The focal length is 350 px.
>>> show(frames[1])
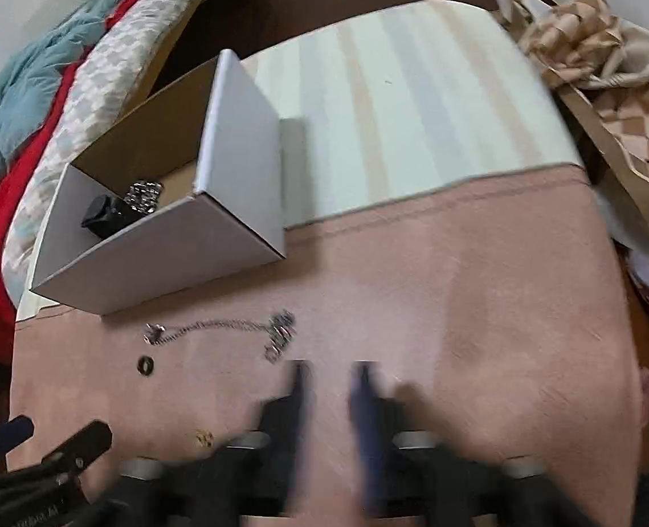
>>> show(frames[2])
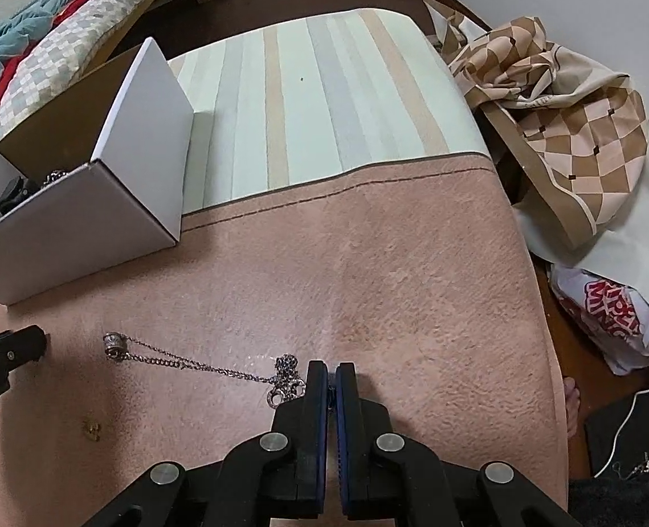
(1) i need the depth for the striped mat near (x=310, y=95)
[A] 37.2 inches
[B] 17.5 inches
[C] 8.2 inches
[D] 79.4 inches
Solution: [C] 8.2 inches
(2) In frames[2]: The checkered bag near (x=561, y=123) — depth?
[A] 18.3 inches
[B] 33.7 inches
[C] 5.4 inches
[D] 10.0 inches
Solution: [A] 18.3 inches
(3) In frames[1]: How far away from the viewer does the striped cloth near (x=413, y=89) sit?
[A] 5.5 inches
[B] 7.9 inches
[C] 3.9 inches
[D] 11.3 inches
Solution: [B] 7.9 inches
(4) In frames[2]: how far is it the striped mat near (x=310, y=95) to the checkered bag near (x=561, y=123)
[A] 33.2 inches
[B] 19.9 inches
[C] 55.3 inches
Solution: [B] 19.9 inches
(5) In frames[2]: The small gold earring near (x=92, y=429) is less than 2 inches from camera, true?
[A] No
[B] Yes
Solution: [A] No
